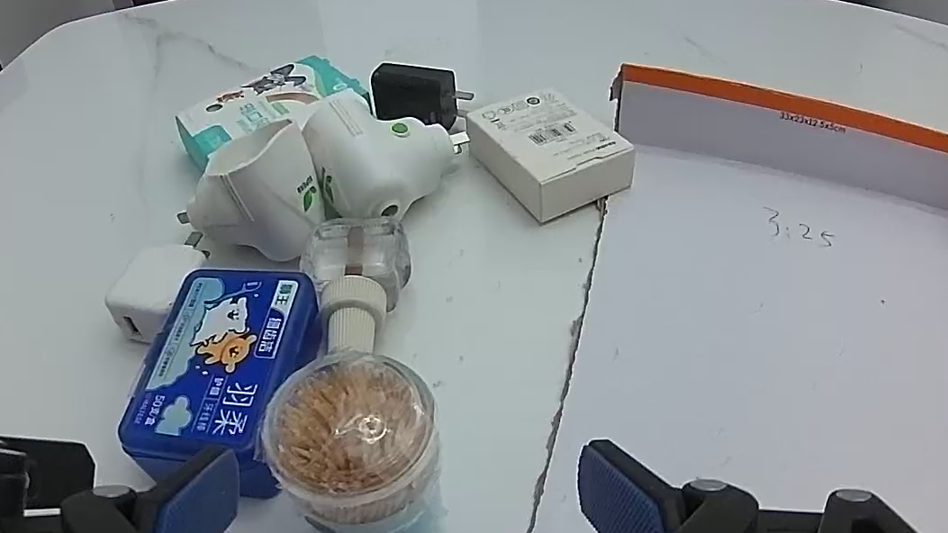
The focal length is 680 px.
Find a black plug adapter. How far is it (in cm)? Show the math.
Position in the image: (412, 91)
Opposite edges: (370, 86), (459, 103)
Size in pixels = sqrt((459 - 370)^2 + (103 - 86)^2) = 91 px
Actual size: about 5.1 cm
Distance = focal length * actual size / size in pixels = 680 * 5.1 / 91 = 38.1 cm
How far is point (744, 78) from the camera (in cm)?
39.4
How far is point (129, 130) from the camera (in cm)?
42.2
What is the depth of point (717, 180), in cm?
31.9
